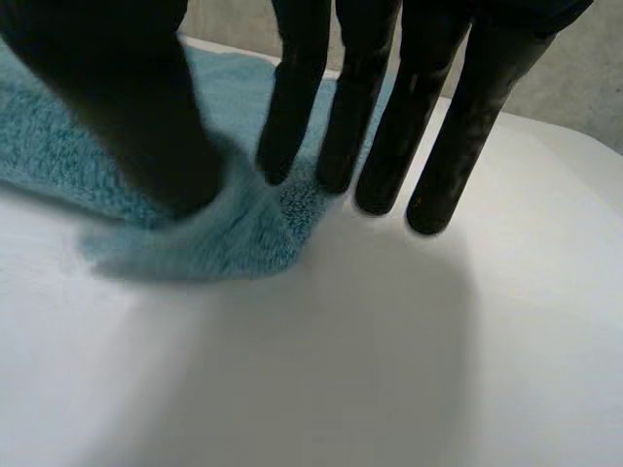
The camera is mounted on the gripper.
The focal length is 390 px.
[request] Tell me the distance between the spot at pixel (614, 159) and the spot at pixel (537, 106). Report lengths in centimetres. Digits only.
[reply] 19.2
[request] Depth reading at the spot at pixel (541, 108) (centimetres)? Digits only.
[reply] 59.6
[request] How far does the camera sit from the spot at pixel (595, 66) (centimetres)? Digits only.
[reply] 55.5
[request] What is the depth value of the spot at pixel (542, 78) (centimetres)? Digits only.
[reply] 57.7
